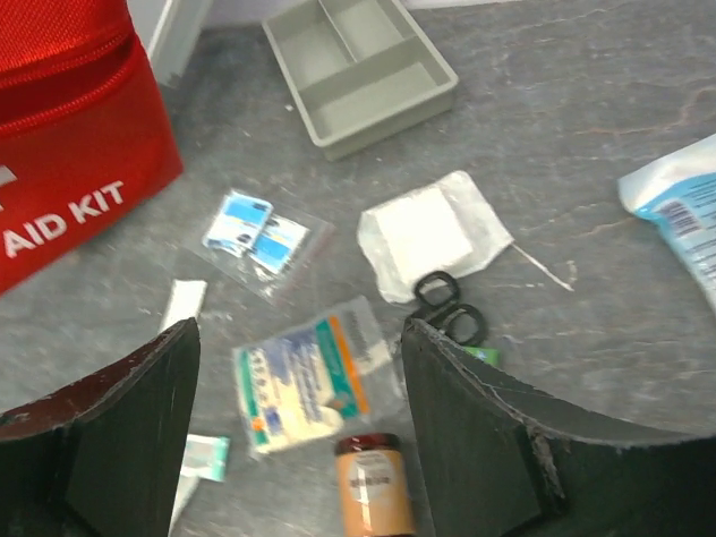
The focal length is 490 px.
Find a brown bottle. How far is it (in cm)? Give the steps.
Location: (374, 487)
Opposite edges: (339, 495), (407, 486)
Size in pixels = sqrt((407 - 339)**2 + (495 - 486)**2) = 69 px
Actual size ~ 4.2 cm
Depth = focal length * actual size / size in pixels = 490 * 4.2 / 69 = 29.8 cm
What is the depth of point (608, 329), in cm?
33.7
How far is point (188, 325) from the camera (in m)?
0.137
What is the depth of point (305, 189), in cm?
48.0
